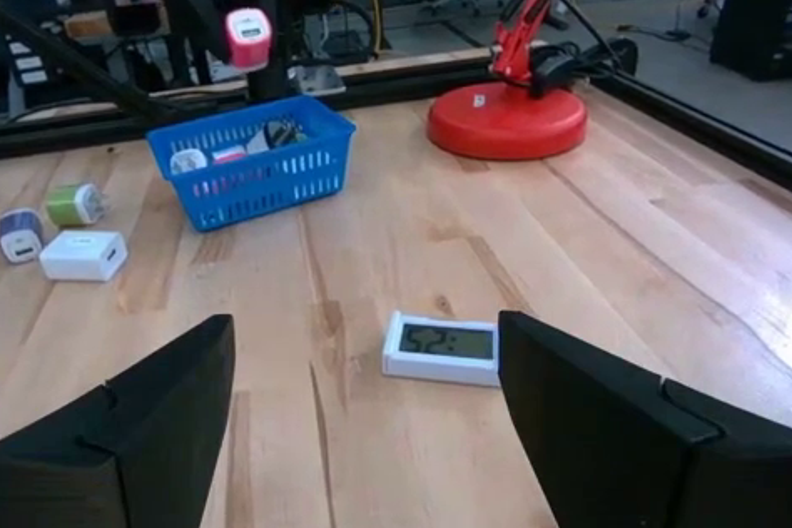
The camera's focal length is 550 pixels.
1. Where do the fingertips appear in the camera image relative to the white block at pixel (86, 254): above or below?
Below
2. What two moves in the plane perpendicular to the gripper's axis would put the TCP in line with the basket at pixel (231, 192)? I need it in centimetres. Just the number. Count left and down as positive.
8.2, 4.9
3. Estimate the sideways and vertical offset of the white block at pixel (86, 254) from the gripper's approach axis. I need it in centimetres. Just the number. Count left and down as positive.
17.8, 8.2
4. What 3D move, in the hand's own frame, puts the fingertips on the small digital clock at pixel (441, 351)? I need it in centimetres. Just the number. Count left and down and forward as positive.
-4.9, 9.1, 14.6
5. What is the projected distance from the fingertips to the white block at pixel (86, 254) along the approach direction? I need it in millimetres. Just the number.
258
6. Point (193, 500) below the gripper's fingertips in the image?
Yes
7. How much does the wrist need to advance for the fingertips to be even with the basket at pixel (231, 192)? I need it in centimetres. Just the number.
30.5
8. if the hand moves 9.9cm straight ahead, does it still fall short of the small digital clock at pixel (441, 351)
Yes
